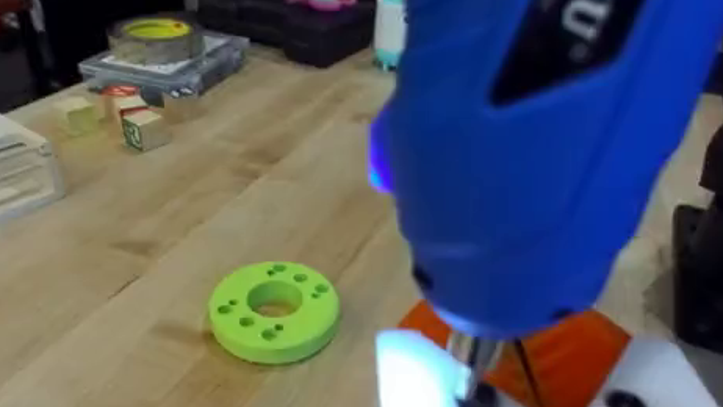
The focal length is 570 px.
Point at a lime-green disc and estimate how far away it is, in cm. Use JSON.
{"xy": [273, 301], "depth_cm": 41.0}
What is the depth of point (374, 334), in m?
0.398
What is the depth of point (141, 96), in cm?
66.5
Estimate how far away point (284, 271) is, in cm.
41.7
